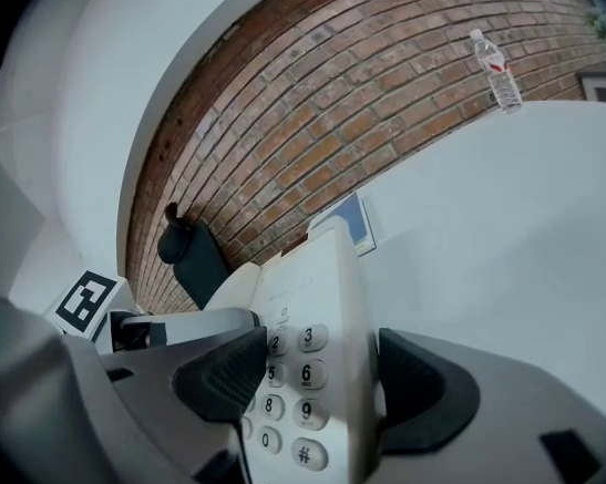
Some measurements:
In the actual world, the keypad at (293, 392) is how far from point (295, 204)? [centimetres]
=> 55.7 centimetres
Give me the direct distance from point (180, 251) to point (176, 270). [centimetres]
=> 17.1 centimetres
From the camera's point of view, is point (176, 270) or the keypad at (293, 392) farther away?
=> point (176, 270)
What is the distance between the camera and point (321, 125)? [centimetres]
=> 44.1 centimetres
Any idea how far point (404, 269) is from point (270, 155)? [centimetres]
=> 52.5 centimetres
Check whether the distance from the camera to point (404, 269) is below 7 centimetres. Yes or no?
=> no
